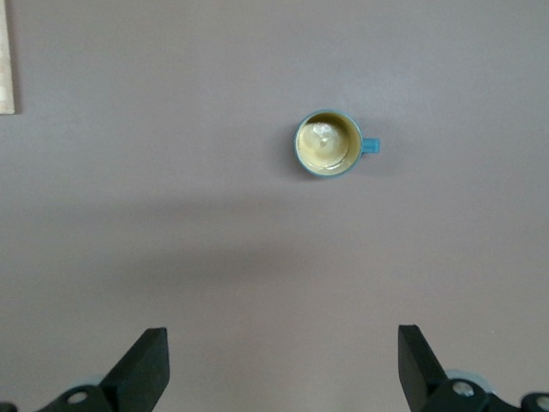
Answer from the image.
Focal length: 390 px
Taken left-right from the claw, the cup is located 45 millimeters right.
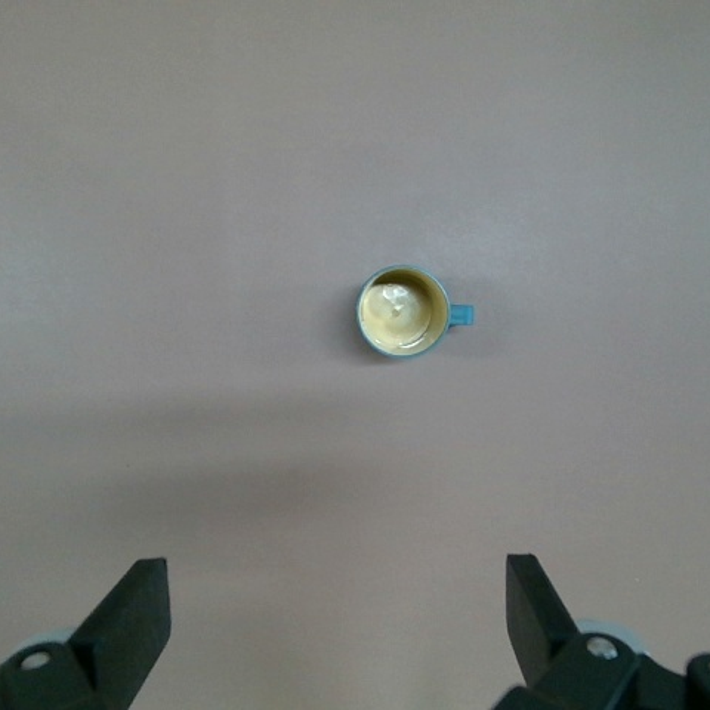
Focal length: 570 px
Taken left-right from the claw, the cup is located 47 millimeters right.
